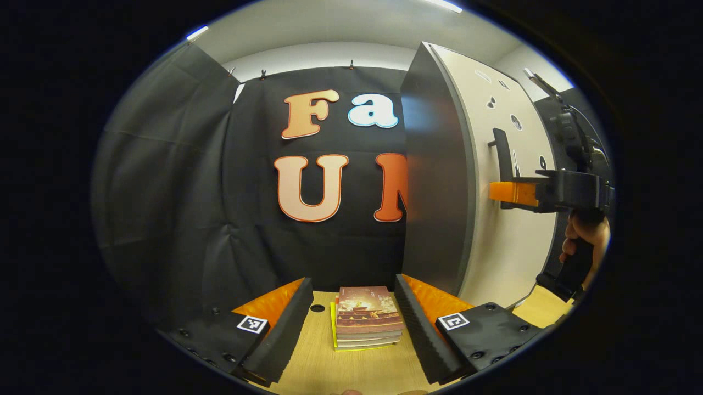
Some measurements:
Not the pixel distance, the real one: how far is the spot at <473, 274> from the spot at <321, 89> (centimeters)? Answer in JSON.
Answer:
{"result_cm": 101.5}
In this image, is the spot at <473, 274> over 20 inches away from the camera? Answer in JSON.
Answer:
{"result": false}
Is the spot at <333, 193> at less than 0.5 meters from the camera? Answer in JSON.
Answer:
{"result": false}
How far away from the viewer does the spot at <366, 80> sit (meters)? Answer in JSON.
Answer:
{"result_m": 0.750}
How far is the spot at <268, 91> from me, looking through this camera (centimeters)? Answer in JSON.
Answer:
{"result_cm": 71.1}
